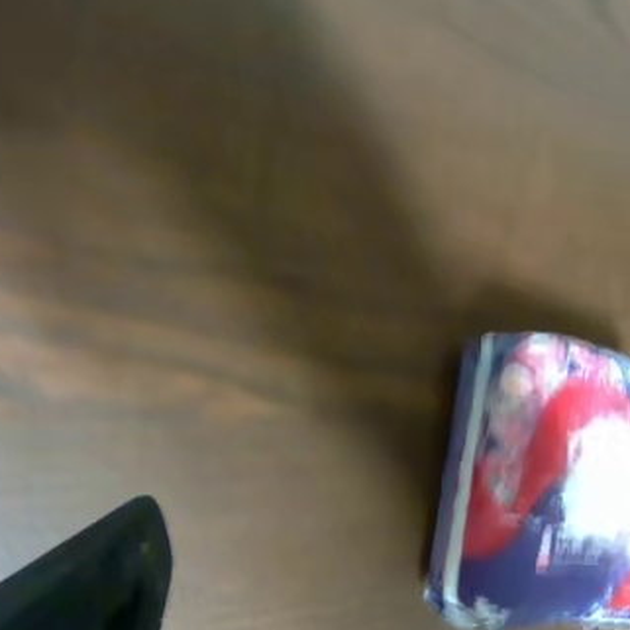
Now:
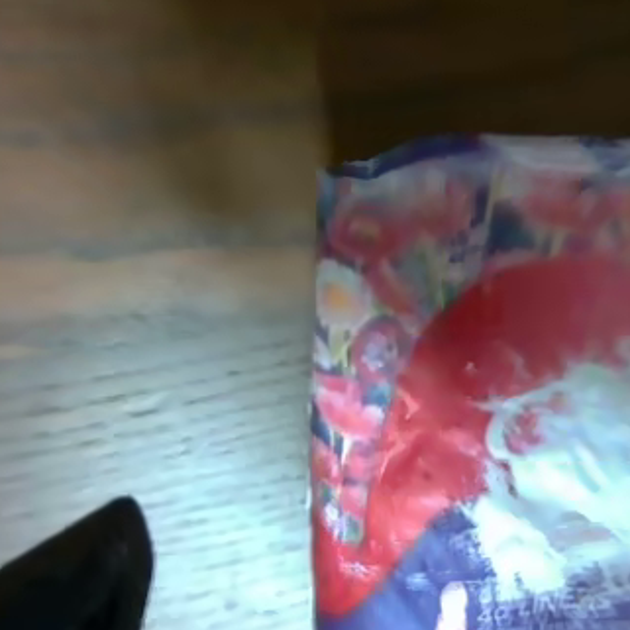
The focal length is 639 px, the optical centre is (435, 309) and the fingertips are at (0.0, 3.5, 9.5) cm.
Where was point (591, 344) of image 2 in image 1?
[599, 414]
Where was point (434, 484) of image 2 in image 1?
[548, 471]
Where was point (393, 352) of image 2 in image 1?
[537, 405]
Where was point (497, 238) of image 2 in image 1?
[572, 365]
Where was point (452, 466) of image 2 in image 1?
[555, 462]
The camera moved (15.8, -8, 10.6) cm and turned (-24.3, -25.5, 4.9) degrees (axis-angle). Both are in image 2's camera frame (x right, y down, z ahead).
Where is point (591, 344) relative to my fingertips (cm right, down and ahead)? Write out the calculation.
Match in image 1: (599, 414)
Lens distortion: small
Corrected for the turn = (599, 414) rotated by (24.3, 25.5, -4.9) degrees = (983, 90)
Shift in x = 983 - 591 = 392 px
Pixels from centre = 983 - 435 = 548 px
Depth = (focal length × move right - pixels from centre × move ahead) / shift = (639 × 15.8 - 548 × 10.6) / 392 = (10096.2 - 5808.8) / 392 = 4287.4 / 392 = 10.9 cm
Right of the camera = (x - centre x) × depth / focal length = (591 - 435) × 10.9 / 639 = 2.7 cm
Down from the camera = (y - centre y) × depth / focal length = (344 - 309) × 10.9 / 639 = 0.6 cm
From the fingertips = (right, down, depth) - fingertips = (2.7, 0.6, 10.9) - (0.0, 3.5, 9.5) = (2.7, -2.9, 1.4) cm
Between the fingers? no
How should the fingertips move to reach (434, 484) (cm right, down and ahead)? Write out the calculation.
Match in image 1: (548, 471)
Lens distortion: small
Corrected for the turn = (548, 471) rotated by (24.3, 25.5, -4.9) degrees = (895, 169)
Shift in x = 895 - 434 = 461 px
Pixels from centre = 895 - 435 = 460 px
Depth = (focal length × move right - pixels from centre × move ahead) / shift = (639 × 15.8 - 460 × 10.6) / 461 = (10096.2 - 4876) / 461 = 5220.2 / 461 = 11.3 cm
Right of the camera = (x - centre x) × depth / focal length = (434 - 435) × 11.3 / 639 = 0.0 cm
Down from the camera = (y - centre y) × depth / focal length = (484 - 309) × 11.3 / 639 = 3.1 cm
From the fingertips = (right, down, depth) - fingertips = (0.0, 3.1, 11.3) - (0.0, 3.5, 9.5) = (0.0, -0.4, 1.8) cm
Between the fingers? no
